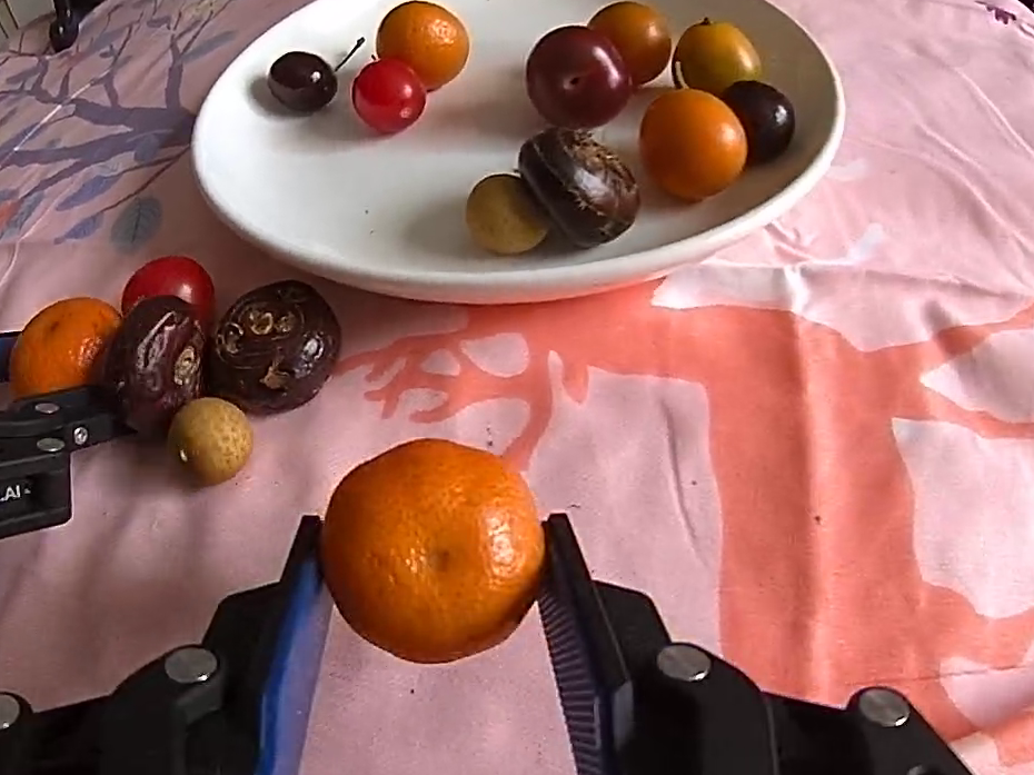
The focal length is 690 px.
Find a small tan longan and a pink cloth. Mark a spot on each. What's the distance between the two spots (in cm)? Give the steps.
Small tan longan: at (211, 438), depth: about 17.4 cm
Pink cloth: at (948, 302), depth: about 17.6 cm
Offset in the image plane: about 22.9 cm
Depth offset = 17.6 - 17.4 = 0.2 cm
Total distance = sqrt(offset in the image plane^2 + depth offset^2) = sqrt(22.9^2 + 0.2^2) = 22.9 cm
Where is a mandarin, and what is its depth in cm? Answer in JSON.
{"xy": [67, 345], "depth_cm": 19.5}
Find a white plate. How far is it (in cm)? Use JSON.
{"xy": [271, 182], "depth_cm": 25.0}
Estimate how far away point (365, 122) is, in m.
0.263
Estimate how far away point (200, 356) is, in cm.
19.3
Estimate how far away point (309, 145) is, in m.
0.274
